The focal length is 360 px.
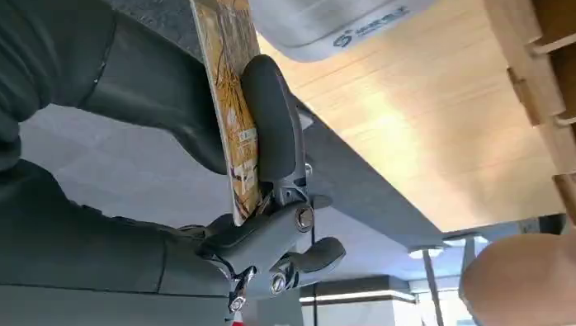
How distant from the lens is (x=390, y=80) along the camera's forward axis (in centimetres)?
24.8

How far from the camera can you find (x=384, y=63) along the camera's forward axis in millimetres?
233

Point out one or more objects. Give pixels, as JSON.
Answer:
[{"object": "card", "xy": [231, 81]}]

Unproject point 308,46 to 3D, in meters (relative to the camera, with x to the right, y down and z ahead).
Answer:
(0.010, -0.059, 0.179)

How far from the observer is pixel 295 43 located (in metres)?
0.178

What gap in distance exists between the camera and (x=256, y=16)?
0.530 ft

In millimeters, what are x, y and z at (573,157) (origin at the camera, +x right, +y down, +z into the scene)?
(98, -2, 127)

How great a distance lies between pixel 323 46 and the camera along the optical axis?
180 millimetres

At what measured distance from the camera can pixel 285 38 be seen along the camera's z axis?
0.573 ft

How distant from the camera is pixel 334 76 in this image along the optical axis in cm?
24.2

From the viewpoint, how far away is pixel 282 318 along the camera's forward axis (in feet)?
3.904
